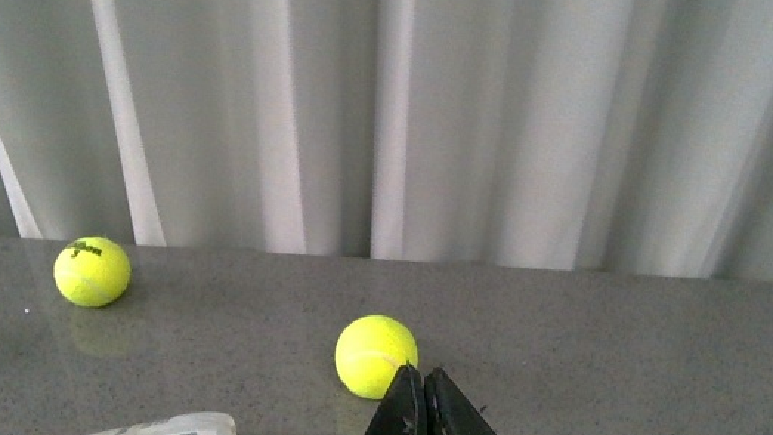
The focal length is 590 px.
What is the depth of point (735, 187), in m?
0.618
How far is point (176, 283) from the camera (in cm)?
64.1
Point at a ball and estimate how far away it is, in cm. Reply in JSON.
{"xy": [90, 267], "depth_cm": 56.2}
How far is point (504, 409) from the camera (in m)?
0.484
